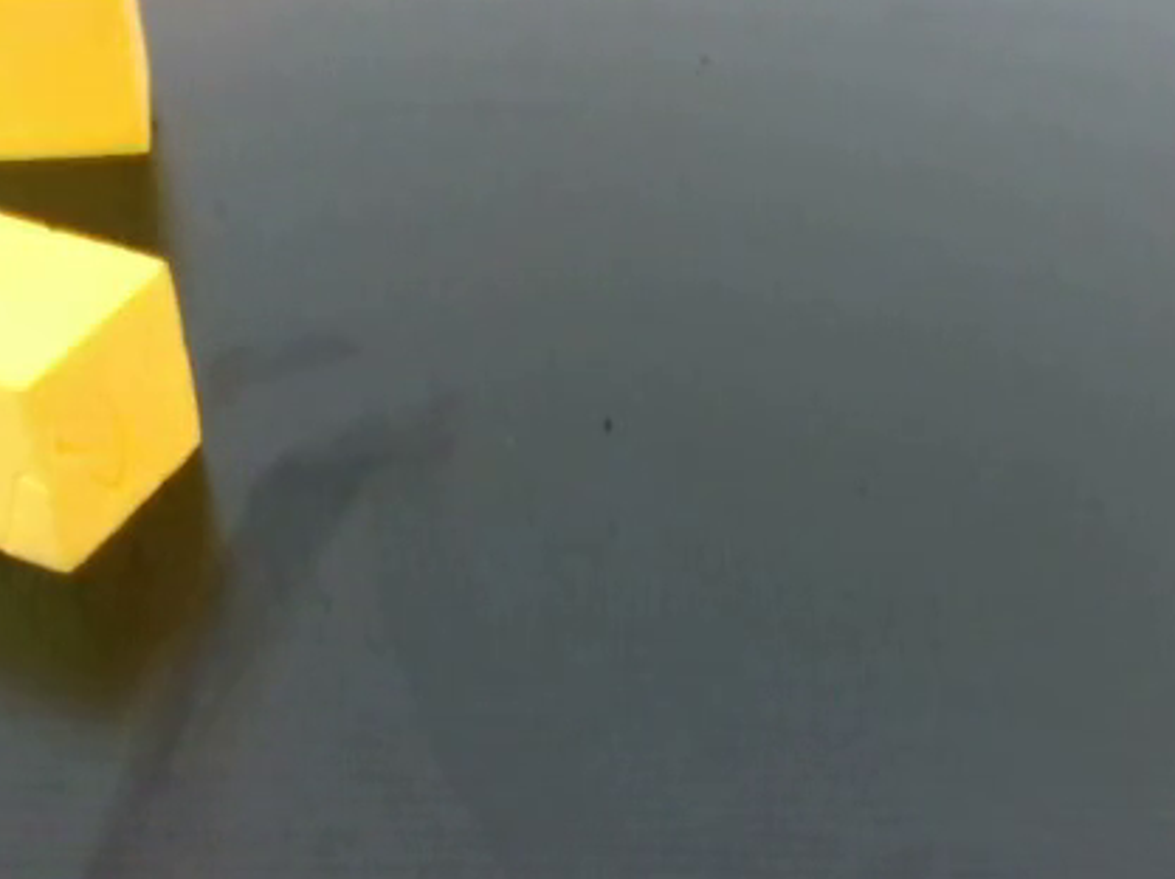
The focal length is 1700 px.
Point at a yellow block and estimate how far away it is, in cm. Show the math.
Location: (9, 460)
Endpoints: (66, 235), (66, 570)
Apparent size = 570 - 235 = 335 px
Real size ≈ 5.1 cm
Depth = focal length × real size / apparent size = 1700 × 5.1 / 335 = 25.9 cm
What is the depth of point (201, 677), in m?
0.24
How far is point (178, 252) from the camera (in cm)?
32.3
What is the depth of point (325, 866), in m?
0.21
